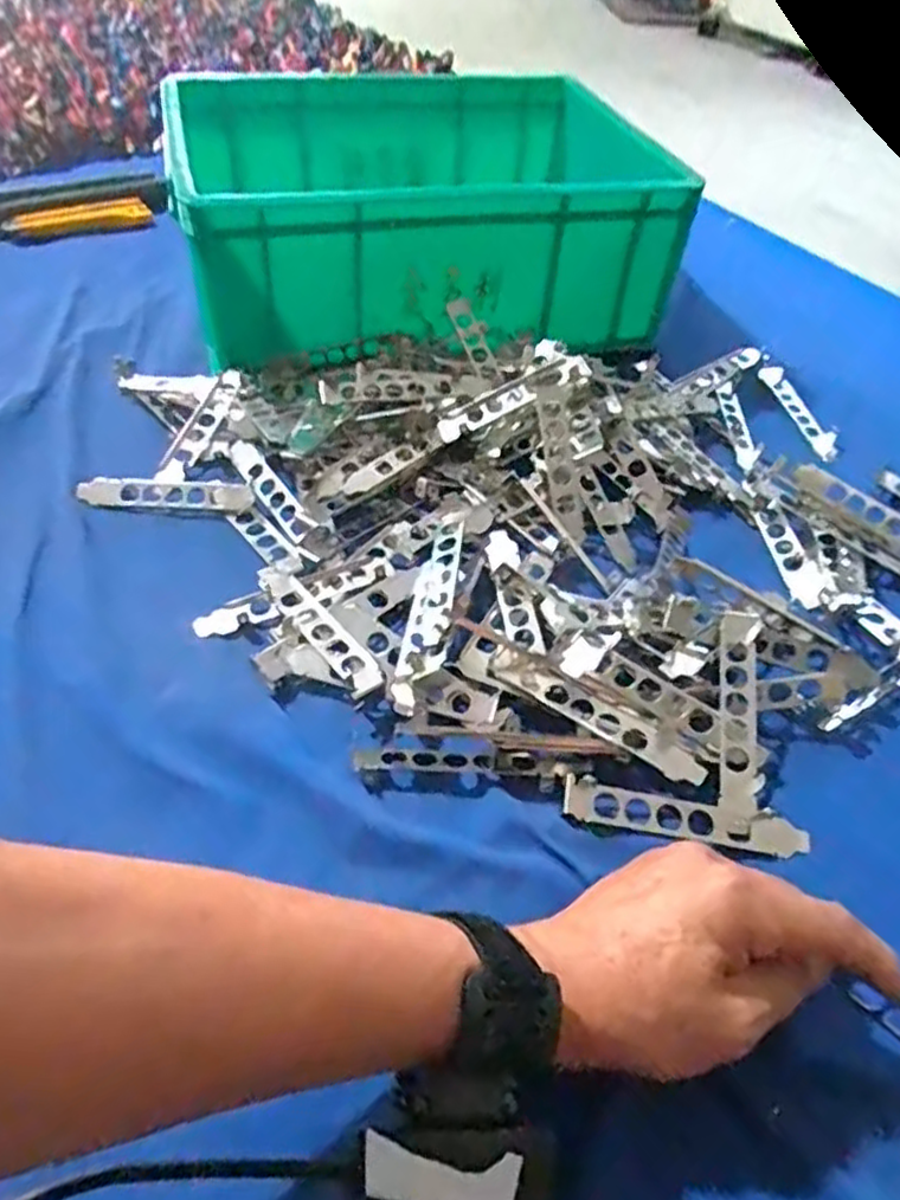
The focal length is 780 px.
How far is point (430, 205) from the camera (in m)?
0.64
